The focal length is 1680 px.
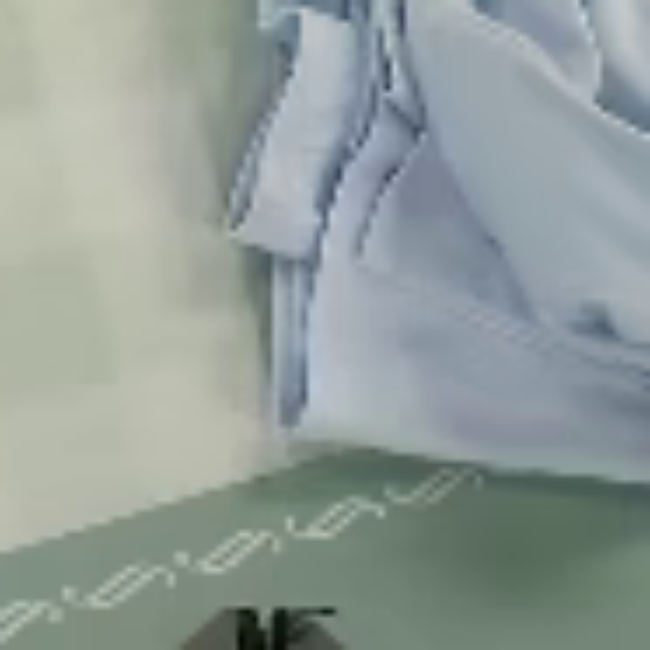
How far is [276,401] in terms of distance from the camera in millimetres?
494

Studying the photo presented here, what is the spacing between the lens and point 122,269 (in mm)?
483

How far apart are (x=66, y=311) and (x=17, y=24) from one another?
0.083 metres

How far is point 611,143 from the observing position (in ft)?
1.397

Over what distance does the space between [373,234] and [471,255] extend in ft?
0.097

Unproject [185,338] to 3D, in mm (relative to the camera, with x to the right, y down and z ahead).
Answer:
(-41, 4, 487)

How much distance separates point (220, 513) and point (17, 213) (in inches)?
4.07

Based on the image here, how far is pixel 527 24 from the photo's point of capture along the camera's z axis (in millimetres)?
447

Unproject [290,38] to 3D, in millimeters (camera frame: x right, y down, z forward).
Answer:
(-10, -84, 500)

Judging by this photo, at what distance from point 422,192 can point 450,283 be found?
0.029 metres

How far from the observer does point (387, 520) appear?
1.657 ft

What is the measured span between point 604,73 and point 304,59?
0.293 ft

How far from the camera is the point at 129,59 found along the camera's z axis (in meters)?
0.492

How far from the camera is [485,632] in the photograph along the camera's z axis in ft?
1.683

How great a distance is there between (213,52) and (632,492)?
193 mm

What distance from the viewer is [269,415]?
0.494 meters

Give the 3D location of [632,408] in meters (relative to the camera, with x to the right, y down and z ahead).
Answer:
(0.094, 0.026, 0.517)

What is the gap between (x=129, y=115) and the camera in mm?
489
